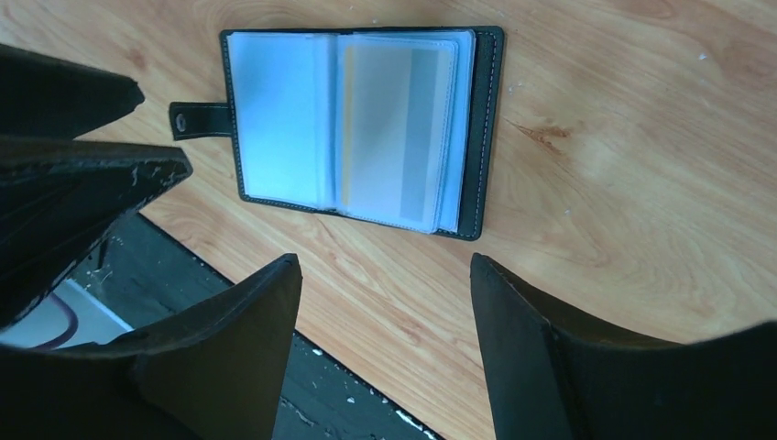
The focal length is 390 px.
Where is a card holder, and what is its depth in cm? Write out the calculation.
Location: (400, 194)
Opposite edges: (321, 213), (342, 29)
Apparent span = sqrt((342 - 321)^2 + (213 - 29)^2) = 185 px
Real span: about 10.1 cm
Depth = focal length * real span / apparent span = 390 * 10.1 / 185 = 21.3 cm
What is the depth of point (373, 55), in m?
0.191
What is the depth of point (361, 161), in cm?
21.2
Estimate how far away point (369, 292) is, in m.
0.252
